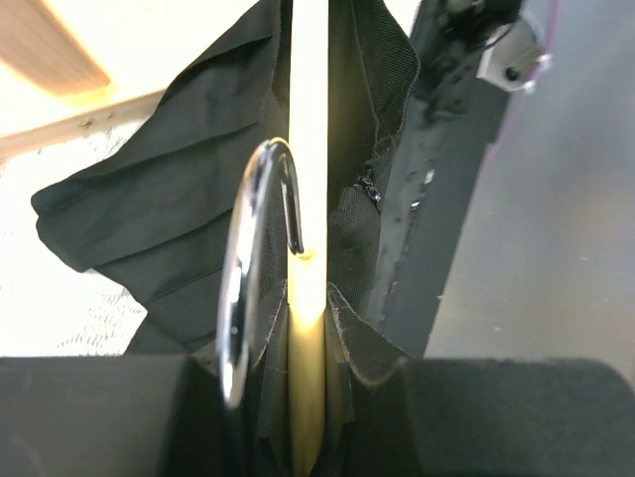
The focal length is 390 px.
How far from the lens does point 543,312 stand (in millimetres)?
437

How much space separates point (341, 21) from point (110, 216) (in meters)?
0.266

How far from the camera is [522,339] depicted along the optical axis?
432mm

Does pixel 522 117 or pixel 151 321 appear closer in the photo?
pixel 151 321

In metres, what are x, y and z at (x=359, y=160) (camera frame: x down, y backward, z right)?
(-0.039, -0.187, 0.024)

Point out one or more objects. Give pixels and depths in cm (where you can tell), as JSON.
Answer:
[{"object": "yellow bar", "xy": [308, 149], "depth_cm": 12.0}, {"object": "metal hook", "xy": [243, 288]}]

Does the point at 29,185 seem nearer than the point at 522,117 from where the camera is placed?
Yes

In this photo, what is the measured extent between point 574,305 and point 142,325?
1.540 feet

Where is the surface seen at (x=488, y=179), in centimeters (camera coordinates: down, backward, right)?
(-6.9, -42.9, 19.8)

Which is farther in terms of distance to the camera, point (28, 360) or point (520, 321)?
point (520, 321)

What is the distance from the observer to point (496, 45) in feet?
1.417

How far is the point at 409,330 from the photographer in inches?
16.12

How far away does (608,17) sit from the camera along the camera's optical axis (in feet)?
1.510

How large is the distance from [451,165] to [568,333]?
23.7cm

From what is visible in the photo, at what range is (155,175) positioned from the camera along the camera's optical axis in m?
0.347

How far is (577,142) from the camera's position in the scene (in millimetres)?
450

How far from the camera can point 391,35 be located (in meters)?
0.164

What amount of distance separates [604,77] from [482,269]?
28.0 centimetres
